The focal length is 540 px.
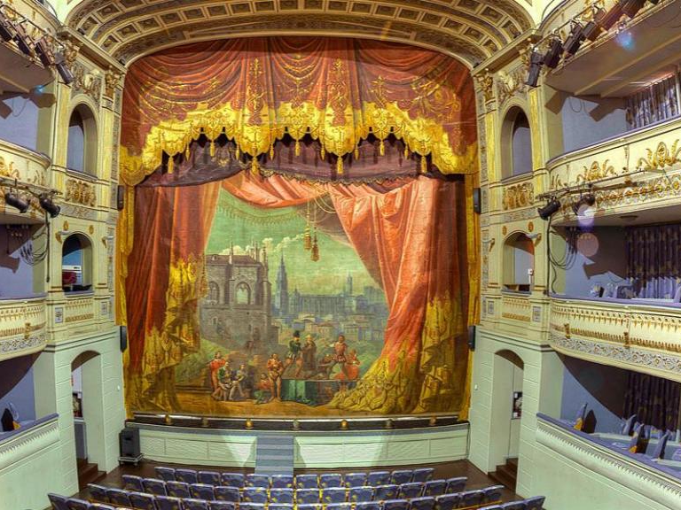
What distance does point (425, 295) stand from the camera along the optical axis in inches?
656

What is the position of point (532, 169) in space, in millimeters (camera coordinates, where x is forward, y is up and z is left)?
(14480, 2210, -4924)

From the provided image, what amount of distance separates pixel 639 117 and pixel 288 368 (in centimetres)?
1129

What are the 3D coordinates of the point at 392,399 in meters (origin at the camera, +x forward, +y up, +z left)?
(16.48, -4.35, -1.53)

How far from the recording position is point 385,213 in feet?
54.8

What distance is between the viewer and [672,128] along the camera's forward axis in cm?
1027

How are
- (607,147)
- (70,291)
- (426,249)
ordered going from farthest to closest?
(426,249), (70,291), (607,147)

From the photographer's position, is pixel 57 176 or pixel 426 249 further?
pixel 426 249

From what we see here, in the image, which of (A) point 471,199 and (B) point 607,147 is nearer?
(B) point 607,147

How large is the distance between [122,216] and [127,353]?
414cm

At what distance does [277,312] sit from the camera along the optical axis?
16380 millimetres

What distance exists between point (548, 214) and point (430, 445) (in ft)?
25.6

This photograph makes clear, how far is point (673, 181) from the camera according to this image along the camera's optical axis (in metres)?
10.3

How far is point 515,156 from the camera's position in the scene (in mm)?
15715

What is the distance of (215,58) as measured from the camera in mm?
16258

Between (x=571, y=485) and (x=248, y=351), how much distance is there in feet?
29.4

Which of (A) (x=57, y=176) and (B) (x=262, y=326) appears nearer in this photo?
(A) (x=57, y=176)

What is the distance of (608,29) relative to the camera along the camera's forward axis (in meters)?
11.0

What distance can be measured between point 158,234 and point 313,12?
7922 millimetres

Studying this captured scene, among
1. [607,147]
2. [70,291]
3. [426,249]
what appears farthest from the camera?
[426,249]

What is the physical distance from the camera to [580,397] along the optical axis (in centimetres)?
1347

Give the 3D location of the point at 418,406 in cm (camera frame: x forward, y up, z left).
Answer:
(1659, -458, -233)

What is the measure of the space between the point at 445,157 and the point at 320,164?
147 inches
